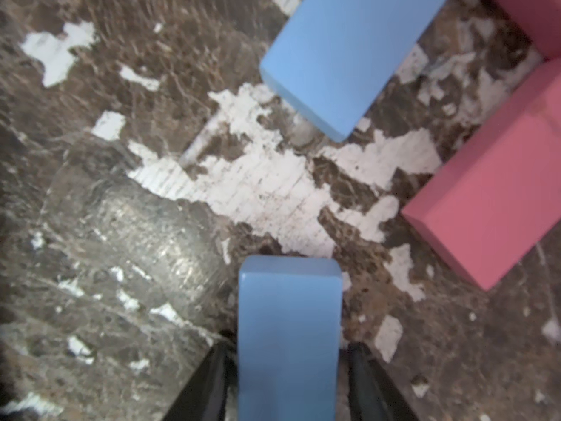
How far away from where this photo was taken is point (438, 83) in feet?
0.281

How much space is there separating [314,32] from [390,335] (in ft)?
0.300

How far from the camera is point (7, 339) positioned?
0.325ft

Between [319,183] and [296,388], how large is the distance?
5.6 centimetres

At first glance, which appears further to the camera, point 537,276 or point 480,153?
point 537,276

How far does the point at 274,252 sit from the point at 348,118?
1.78 inches

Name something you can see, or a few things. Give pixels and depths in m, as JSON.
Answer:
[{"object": "marble table", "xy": [104, 205], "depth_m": 0.091}, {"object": "light-blue block", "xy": [289, 303], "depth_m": 0.080}]

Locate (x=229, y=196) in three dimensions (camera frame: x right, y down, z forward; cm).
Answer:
(-1.6, -0.4, 9.1)

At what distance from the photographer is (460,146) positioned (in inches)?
3.51

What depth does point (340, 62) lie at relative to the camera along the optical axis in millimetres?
70

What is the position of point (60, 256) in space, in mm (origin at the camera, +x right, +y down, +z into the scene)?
(-70, 14, 94)

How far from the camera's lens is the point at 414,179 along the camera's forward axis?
0.297 feet

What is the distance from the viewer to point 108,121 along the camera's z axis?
0.087 metres

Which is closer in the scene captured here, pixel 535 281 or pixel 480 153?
pixel 480 153

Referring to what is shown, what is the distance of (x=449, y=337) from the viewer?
0.100 metres

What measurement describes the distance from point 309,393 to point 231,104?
8.3 centimetres

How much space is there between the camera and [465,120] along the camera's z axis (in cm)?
8.8
